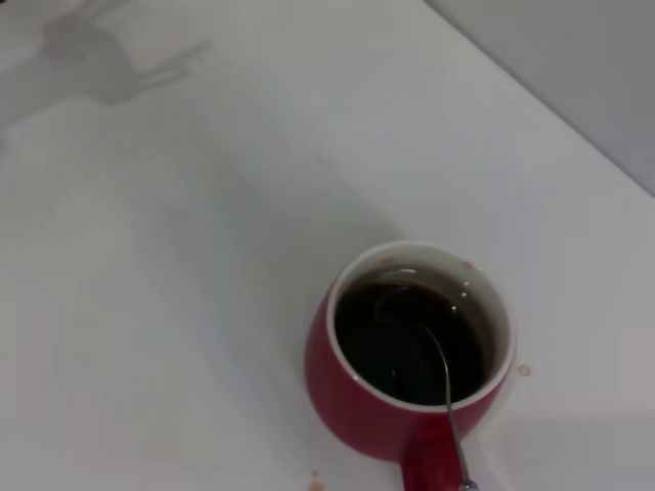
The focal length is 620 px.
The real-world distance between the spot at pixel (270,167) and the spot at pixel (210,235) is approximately 6 cm.
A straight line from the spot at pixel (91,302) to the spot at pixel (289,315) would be 11 cm long.
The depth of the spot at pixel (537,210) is 40 cm.
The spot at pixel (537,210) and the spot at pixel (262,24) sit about 24 cm from each other.
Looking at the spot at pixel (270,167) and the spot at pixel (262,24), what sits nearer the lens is the spot at pixel (270,167).
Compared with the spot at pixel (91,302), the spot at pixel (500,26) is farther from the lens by 10 cm.
